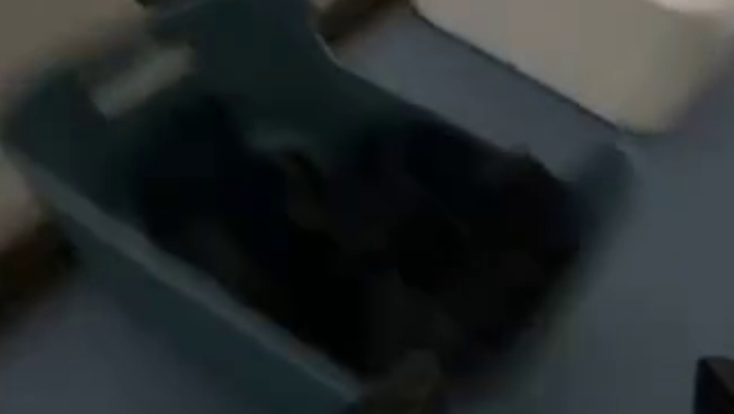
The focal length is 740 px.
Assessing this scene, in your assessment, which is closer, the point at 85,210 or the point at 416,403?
the point at 416,403

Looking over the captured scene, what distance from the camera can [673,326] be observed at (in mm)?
300

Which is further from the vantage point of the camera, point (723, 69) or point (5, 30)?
point (5, 30)

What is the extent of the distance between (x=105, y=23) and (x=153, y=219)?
1760 mm

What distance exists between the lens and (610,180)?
261 millimetres

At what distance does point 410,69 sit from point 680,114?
0.15 m

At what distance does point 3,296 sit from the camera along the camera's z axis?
0.32m

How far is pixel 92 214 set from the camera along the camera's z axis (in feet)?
0.77

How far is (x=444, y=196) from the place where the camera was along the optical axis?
0.986ft

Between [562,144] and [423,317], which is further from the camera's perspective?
[562,144]

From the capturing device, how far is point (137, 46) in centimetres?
31.3

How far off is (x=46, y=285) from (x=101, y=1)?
1816mm

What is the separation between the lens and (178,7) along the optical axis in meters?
0.32

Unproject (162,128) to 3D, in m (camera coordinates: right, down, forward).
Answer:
(-0.081, -0.031, 0.328)

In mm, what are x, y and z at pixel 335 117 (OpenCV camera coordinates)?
(-13, -40, 349)

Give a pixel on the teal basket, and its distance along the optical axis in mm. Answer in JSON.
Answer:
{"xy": [303, 224], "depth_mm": 276}

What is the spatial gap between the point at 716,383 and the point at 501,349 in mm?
155

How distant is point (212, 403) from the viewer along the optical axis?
0.28 meters
